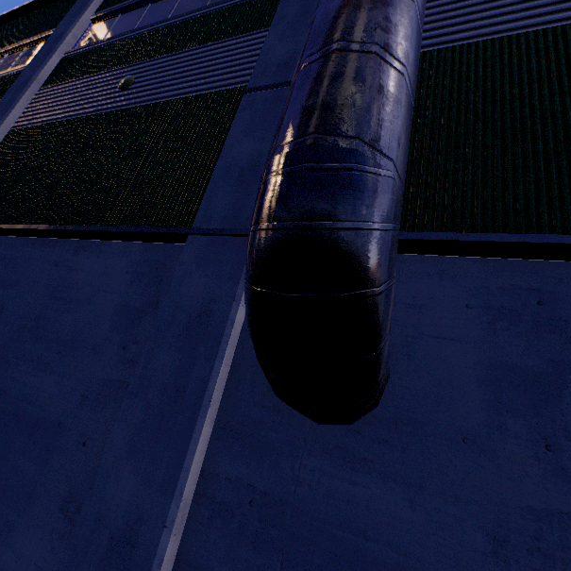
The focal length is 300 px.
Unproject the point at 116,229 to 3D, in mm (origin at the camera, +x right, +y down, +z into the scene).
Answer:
(-2295, -756, 4104)

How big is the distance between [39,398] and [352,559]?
3.85 meters

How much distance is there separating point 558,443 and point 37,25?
1732cm

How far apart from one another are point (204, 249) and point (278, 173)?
6.35 feet

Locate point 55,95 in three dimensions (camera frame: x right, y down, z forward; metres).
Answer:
(-5.73, -4.72, 7.51)

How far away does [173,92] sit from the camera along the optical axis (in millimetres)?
5658

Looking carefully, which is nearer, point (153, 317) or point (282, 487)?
point (282, 487)

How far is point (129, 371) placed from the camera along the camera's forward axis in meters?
3.41

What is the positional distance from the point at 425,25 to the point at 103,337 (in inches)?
233

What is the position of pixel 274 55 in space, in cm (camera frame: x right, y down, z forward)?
(-18, -356, 466)

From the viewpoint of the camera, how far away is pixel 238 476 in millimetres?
2599

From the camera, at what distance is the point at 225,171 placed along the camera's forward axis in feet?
12.9

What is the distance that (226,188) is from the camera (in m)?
3.79

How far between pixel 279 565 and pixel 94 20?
13420mm

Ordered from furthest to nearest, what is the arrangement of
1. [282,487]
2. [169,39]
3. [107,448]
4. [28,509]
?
[169,39] → [28,509] → [107,448] → [282,487]

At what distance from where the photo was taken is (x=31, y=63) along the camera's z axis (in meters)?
8.49

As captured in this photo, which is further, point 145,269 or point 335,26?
point 145,269

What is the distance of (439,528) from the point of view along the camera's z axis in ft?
6.74

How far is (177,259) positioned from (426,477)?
340cm

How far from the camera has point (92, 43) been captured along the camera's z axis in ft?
26.6

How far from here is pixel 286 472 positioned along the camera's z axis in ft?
8.17

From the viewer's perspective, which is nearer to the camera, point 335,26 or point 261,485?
point 335,26

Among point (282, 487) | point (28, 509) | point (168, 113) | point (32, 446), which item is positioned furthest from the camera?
point (168, 113)
